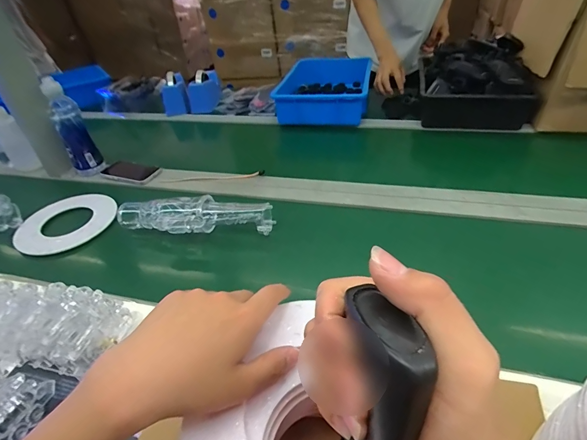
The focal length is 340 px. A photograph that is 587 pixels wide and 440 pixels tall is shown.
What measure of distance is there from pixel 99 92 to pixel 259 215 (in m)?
0.891

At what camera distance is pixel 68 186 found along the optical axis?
0.901 m

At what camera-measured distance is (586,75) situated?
0.707m

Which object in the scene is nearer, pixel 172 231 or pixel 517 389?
pixel 517 389

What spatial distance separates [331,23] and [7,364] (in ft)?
6.257

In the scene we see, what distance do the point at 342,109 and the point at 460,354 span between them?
91.6 cm

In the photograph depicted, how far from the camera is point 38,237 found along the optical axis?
0.663 m

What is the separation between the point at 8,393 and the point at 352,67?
1228 millimetres

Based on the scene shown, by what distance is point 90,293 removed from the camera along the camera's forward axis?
0.457 m

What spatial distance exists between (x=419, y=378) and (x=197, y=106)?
119.7 centimetres

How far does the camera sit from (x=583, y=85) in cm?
71.9

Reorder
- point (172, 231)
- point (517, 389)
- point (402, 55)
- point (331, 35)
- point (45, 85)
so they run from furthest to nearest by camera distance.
1. point (331, 35)
2. point (402, 55)
3. point (45, 85)
4. point (172, 231)
5. point (517, 389)

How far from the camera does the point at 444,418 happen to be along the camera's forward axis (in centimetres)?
12.6

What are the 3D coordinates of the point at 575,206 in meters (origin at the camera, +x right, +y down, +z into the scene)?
(0.505, -0.024, 0.603)

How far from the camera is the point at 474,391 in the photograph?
0.123 m

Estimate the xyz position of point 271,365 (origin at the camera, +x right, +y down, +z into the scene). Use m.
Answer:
(-0.018, 0.116, 0.268)

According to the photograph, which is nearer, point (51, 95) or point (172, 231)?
point (172, 231)

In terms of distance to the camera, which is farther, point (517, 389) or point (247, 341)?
point (517, 389)

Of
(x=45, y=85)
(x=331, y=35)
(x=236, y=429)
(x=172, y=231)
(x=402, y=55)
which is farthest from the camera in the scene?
(x=331, y=35)

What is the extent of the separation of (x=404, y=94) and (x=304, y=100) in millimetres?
334

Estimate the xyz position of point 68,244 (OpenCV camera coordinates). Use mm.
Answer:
(-441, 48, 660)

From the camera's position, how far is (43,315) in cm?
41.2

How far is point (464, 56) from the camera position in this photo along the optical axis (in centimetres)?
87.3
